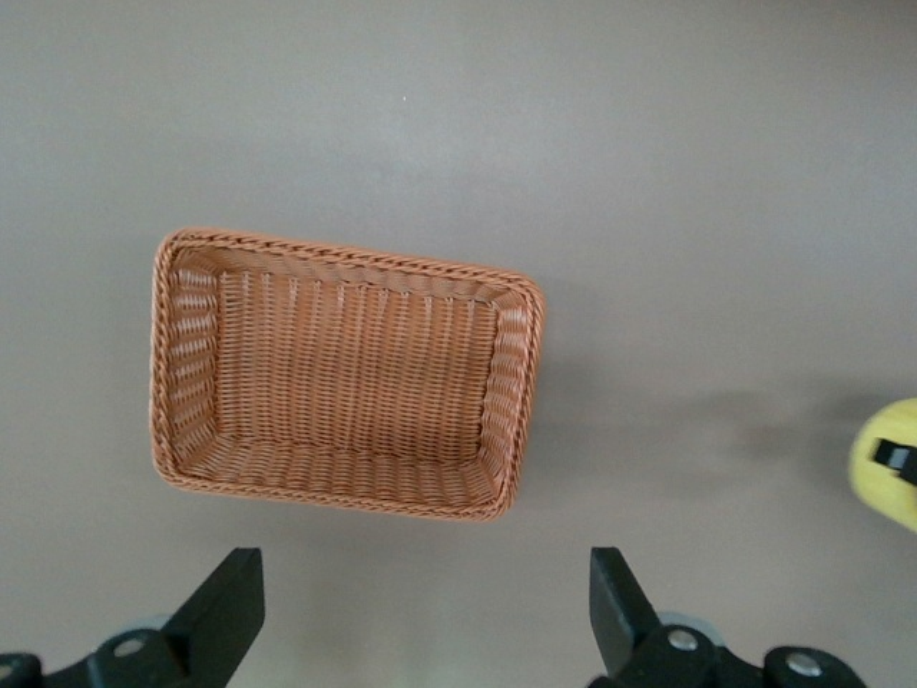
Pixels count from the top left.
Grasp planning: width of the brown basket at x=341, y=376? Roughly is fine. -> 24 centimeters wide.
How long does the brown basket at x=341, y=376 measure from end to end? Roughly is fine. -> around 34 centimeters
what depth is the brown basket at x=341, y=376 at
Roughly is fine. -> It's 56 centimeters away.
